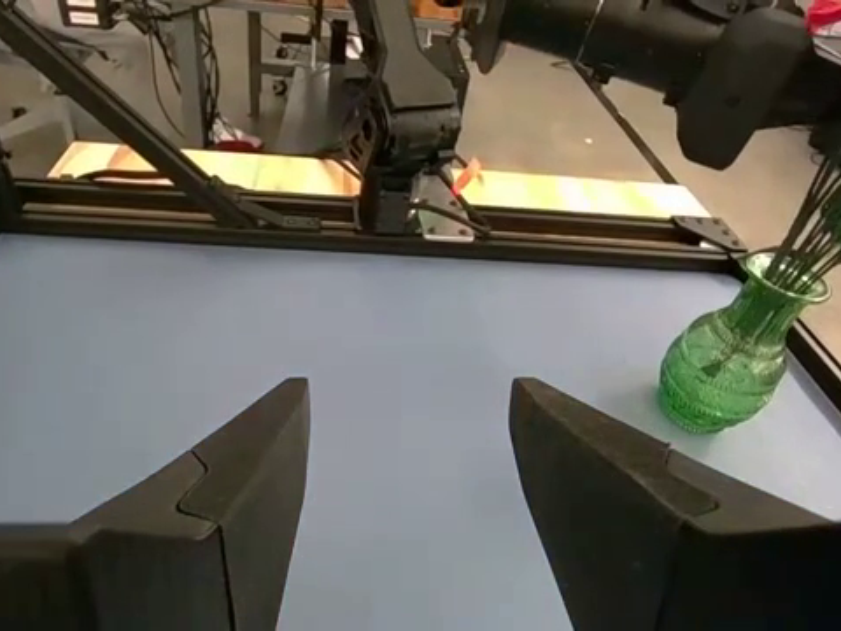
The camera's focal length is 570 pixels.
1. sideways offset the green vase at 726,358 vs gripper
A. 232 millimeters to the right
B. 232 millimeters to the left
A
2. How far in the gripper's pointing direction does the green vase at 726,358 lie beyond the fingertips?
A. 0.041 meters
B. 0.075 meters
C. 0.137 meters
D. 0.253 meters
D
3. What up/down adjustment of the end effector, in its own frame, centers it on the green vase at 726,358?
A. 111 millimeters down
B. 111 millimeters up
A
